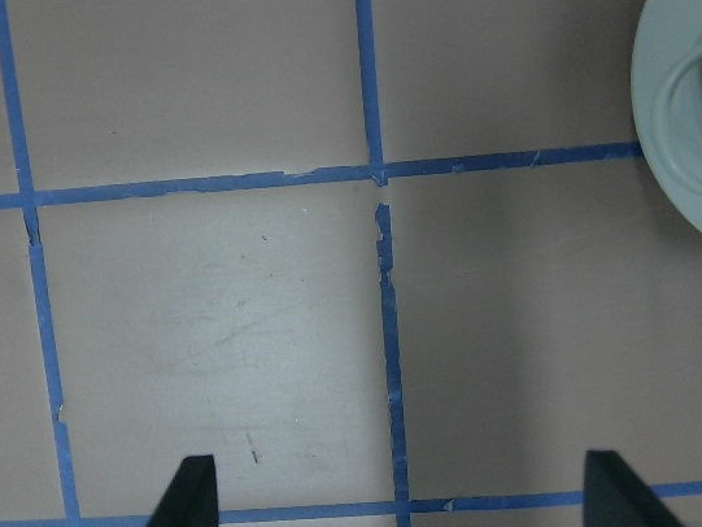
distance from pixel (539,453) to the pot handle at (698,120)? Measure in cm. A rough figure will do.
Around 25 cm.

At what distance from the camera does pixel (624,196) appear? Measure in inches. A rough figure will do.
Roughly 16 in.

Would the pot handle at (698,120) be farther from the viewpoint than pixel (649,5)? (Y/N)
N

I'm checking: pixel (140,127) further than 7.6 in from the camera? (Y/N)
Y

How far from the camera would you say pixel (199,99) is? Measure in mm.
394 mm.

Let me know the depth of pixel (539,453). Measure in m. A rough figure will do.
About 0.42 m from the camera.

